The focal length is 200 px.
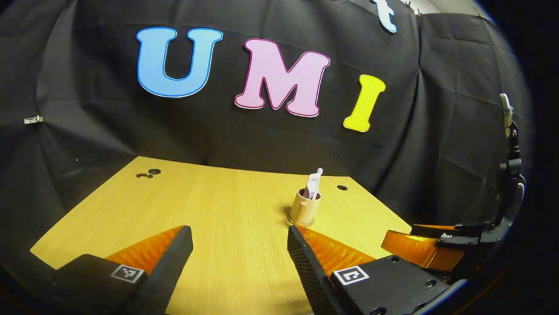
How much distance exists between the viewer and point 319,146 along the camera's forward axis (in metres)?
0.892

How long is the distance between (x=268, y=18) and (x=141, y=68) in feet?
1.763

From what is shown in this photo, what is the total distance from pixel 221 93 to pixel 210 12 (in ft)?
1.234

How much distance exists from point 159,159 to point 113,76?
47.7 cm

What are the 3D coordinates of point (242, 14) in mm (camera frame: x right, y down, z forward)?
(-104, -600, 532)

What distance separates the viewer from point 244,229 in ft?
1.633

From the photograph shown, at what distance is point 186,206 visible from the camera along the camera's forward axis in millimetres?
522

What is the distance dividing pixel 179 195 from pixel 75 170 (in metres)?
0.518

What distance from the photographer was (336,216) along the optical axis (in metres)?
0.642

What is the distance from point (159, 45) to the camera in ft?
1.635

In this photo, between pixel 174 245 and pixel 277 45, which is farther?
pixel 277 45

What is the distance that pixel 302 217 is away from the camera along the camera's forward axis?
562mm

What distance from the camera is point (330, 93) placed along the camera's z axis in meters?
0.774

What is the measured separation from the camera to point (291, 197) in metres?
0.721

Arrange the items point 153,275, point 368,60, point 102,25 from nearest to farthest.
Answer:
1. point 153,275
2. point 102,25
3. point 368,60

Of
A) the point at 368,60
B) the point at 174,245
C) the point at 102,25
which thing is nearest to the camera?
the point at 174,245

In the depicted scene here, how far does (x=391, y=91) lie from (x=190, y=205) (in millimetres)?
1060

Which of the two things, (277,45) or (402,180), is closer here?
(277,45)

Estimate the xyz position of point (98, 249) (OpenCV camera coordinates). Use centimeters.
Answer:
(-37.8, 25.1, 24.0)

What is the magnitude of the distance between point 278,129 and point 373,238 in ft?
1.957

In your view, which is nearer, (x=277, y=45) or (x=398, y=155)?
(x=277, y=45)

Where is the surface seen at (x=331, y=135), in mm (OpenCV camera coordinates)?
(243, -110, 876)

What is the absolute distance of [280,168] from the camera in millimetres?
906
